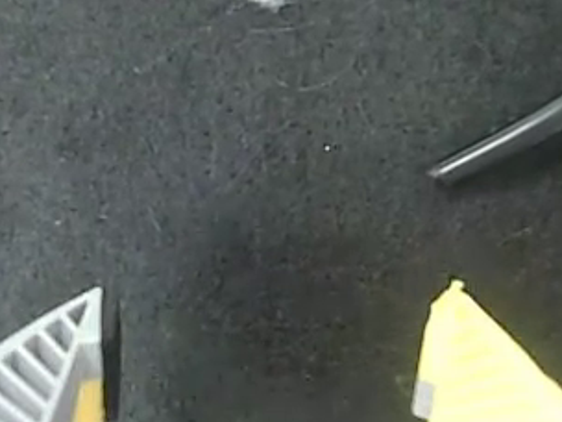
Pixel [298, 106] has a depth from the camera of 14.3 centimeters.
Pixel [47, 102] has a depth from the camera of 14.0 centimeters.
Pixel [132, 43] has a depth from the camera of 14.0 centimeters.
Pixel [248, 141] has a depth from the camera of 14.3 centimeters.
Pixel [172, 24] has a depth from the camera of 14.1 centimeters.
